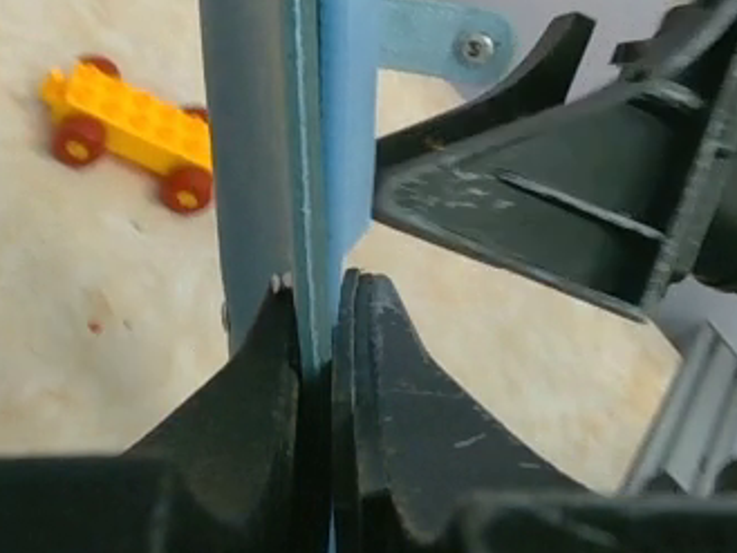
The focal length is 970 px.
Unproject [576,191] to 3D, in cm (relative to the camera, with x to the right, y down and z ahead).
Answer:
(5.7, -2.4, 26.8)

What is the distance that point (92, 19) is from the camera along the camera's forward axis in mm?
563

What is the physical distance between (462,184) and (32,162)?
0.29 metres

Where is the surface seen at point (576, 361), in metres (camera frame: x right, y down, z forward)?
(0.146, 0.058, 0.696)

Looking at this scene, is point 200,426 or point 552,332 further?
point 552,332

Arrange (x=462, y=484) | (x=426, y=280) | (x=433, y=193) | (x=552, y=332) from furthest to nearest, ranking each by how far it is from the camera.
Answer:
(x=552, y=332) > (x=426, y=280) > (x=433, y=193) > (x=462, y=484)

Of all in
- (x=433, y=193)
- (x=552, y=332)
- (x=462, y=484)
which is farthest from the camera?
(x=552, y=332)

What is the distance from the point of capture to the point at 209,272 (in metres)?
0.52

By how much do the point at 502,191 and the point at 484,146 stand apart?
13mm

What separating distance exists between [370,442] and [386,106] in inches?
25.22

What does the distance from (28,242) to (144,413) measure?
3.83 inches

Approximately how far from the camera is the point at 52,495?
3.5 centimetres

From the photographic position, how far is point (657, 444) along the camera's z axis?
2.304 feet

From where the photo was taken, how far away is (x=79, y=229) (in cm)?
47.6

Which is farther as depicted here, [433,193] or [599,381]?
[599,381]

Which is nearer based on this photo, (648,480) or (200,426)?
(200,426)

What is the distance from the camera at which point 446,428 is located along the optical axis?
9.5 cm

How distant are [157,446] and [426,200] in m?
0.18

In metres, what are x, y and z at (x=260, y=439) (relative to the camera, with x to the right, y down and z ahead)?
(-0.010, 0.015, 0.090)

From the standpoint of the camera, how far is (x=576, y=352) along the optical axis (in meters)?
0.70

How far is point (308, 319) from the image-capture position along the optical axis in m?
0.11

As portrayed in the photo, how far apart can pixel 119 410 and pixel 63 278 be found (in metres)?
0.07

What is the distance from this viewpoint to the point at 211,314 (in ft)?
1.65
